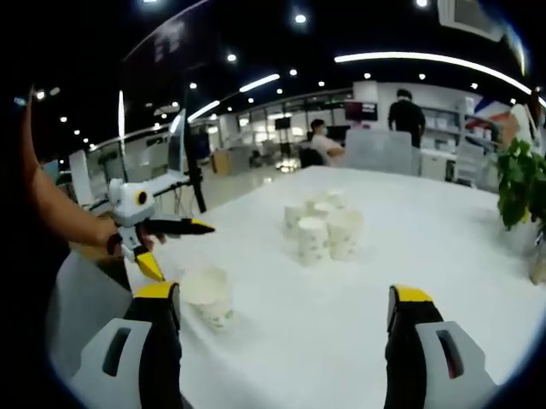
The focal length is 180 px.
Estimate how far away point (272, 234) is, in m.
0.461
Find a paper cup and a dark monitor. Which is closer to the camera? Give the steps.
Paper cup: pixel (345, 223), depth ≈ 32.0 cm
Dark monitor: pixel (283, 123), depth ≈ 448.6 cm
Compare the depths: 32.0 < 448.6
Closer: paper cup
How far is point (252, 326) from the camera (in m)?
0.219
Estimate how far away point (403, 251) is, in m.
0.320
